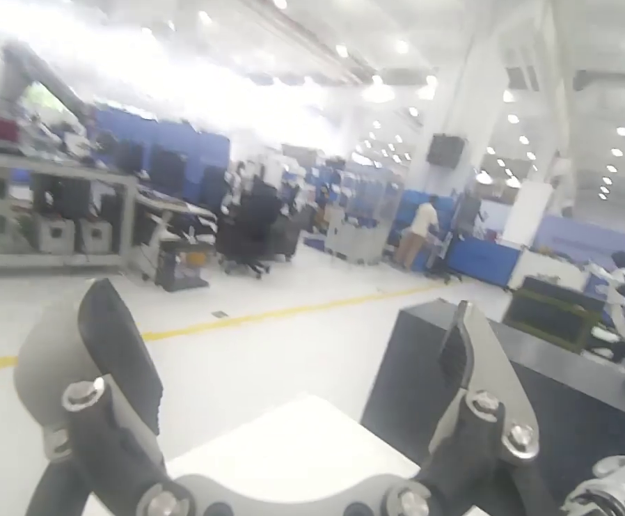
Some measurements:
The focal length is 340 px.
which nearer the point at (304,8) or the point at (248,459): The point at (248,459).
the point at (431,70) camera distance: 24.6 feet.
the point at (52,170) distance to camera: 8.1 feet.
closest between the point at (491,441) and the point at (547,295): The point at (491,441).
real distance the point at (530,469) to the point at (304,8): 27.8 feet.
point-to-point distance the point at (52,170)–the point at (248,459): 9.3 feet.
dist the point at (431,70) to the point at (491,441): 29.0 feet.
